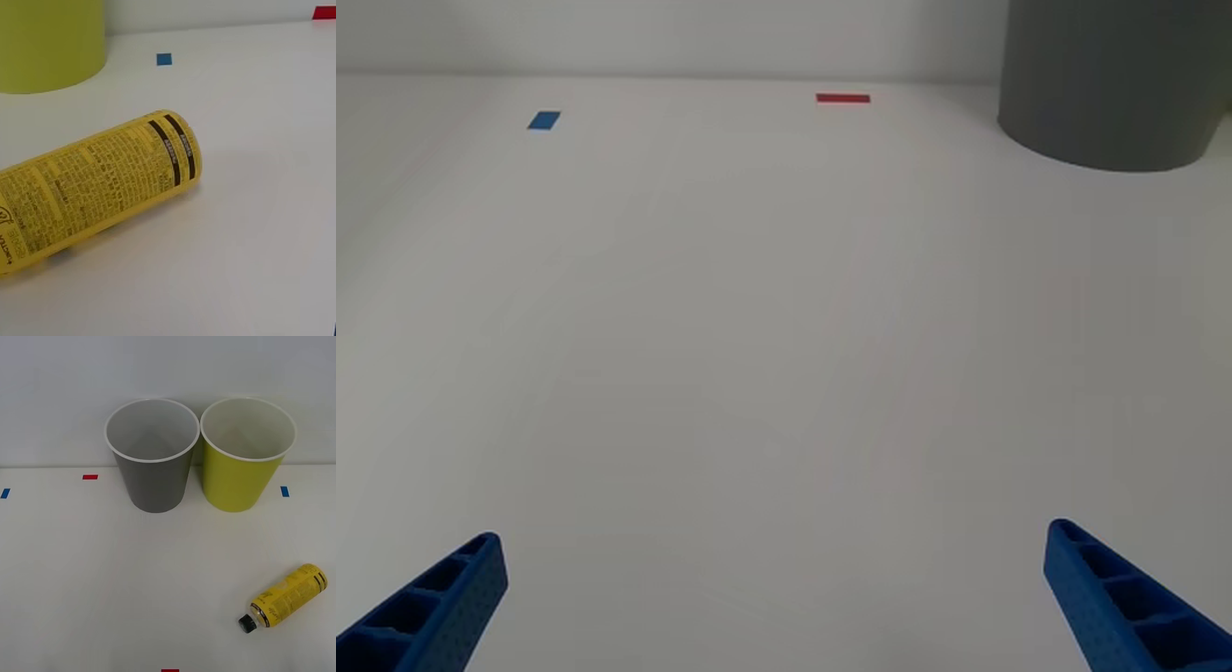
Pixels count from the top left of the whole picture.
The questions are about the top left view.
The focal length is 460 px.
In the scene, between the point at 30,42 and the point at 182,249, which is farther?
the point at 30,42

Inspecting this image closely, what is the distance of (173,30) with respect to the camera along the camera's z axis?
67.5 cm

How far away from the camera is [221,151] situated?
40.8 cm

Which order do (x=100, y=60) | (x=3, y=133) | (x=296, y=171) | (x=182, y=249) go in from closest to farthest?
(x=182, y=249), (x=296, y=171), (x=3, y=133), (x=100, y=60)

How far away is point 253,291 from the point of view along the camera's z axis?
278mm

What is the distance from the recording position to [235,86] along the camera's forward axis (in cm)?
51.4

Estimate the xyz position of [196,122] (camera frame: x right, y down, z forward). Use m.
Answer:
(0.028, -0.044, 0.453)

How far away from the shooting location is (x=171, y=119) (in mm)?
330

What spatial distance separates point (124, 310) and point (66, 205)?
0.240 ft

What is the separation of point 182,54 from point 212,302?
397 millimetres

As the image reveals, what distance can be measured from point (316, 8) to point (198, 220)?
0.474 meters

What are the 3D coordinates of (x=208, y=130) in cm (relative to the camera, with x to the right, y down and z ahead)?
(3.8, -3.5, 43.9)

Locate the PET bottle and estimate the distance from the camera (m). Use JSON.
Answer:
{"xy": [65, 195], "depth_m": 0.282}

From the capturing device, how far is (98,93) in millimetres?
514

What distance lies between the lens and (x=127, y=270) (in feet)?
0.971

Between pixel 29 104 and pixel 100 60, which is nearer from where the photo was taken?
pixel 29 104

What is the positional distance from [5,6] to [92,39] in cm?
10.5

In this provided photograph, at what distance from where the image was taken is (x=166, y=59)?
585mm
